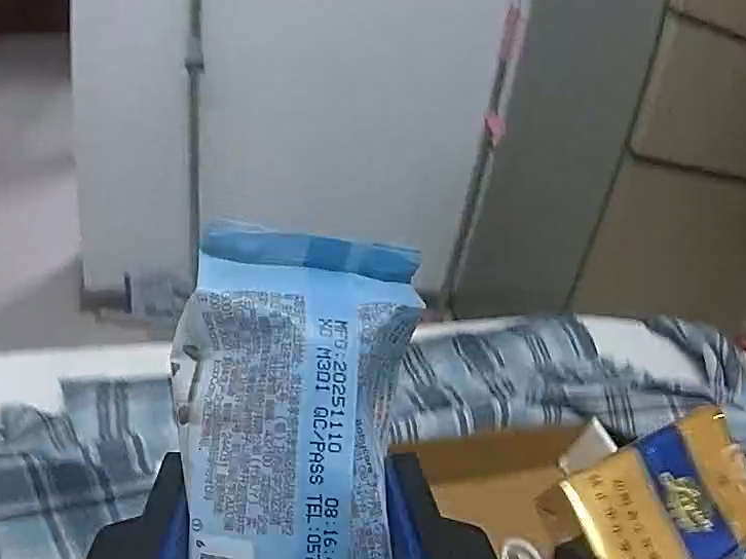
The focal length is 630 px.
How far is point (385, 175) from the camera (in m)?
1.406
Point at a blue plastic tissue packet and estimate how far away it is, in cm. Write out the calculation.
Location: (293, 334)
Endpoints: (179, 439), (384, 450)
Size in pixels = sqrt((384 - 179)**2 + (450 - 439)**2) = 205 px
Real size ~ 3.6 cm
Depth = focal length * real size / size in pixels = 630 * 3.6 / 205 = 11.1 cm
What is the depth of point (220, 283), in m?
0.111
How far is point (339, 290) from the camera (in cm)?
11.3
